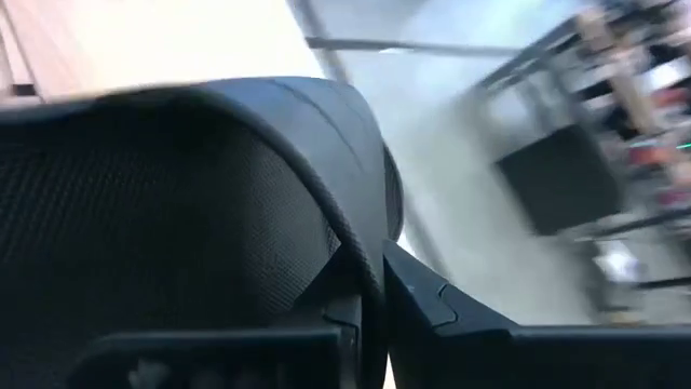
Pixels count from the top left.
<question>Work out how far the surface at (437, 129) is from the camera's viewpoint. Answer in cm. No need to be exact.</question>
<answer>226cm from the camera.</answer>
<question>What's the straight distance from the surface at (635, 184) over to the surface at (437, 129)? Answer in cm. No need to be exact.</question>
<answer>Looks like 145cm.</answer>
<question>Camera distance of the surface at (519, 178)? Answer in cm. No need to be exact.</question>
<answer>About 236cm from the camera.</answer>
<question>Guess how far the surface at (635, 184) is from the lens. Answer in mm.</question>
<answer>Estimated at 2390mm.</answer>
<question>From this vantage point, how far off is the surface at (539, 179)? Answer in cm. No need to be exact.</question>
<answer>230cm, roughly.</answer>
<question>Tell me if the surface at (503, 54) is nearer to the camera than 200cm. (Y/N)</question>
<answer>N.</answer>
